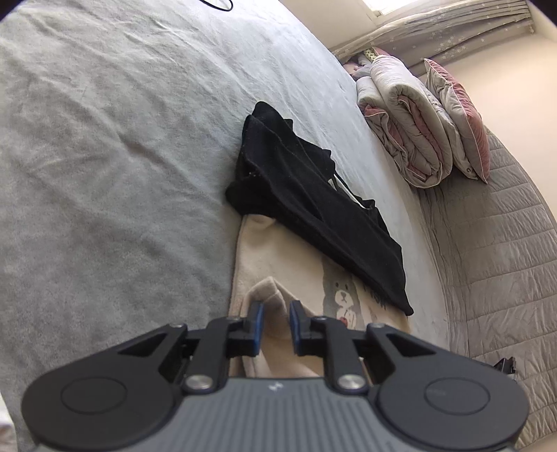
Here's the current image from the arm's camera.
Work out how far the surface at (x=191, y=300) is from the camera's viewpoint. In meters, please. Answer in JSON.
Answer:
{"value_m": 0.146}
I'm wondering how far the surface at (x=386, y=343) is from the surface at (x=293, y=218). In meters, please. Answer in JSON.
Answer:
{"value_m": 0.158}
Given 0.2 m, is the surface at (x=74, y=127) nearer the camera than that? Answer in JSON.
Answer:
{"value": true}
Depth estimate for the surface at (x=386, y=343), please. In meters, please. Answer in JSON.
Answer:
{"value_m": 0.079}
